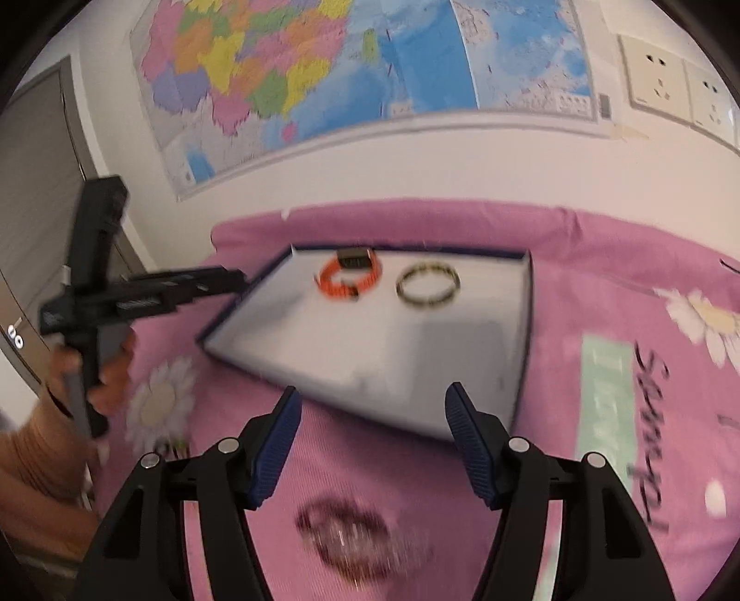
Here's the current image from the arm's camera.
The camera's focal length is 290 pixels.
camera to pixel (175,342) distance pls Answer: Around 33.1 cm.
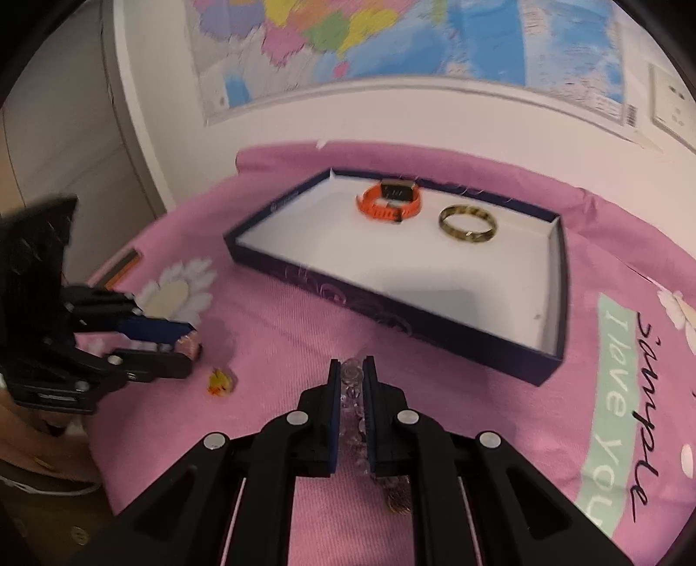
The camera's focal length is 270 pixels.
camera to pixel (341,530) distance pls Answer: Around 9.6 cm.
